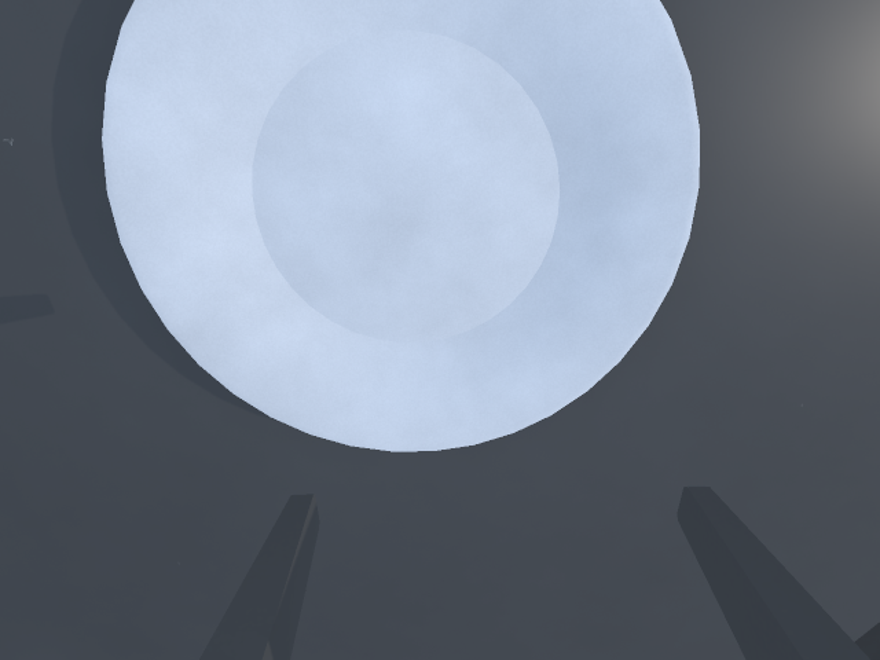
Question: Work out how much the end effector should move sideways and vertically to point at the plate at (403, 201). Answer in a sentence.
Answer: Depth aside, aligning with the plate needs a move of 23 millimetres left and 19 millimetres up.

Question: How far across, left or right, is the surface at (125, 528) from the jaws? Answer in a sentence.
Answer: The arm's lateral step to align the jaws with the surface at (125, 528) is 178 millimetres left.

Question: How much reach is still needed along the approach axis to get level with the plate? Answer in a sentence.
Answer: To be level with the plate, the gripper must still advance 141 millimetres.

